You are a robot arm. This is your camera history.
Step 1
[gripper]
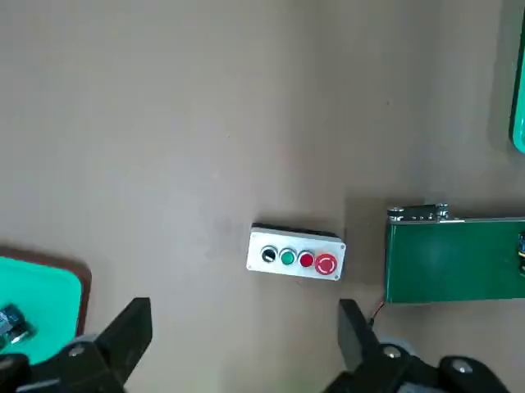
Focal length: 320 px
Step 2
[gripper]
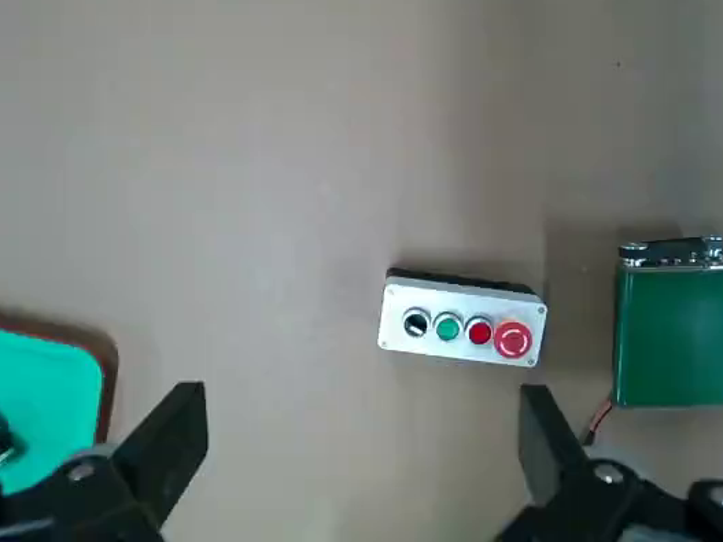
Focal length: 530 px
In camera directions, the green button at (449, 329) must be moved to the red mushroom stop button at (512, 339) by 2.5 inches right, 0.4 inches down and 0.3 inches back.
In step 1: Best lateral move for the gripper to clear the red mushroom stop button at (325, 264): left.
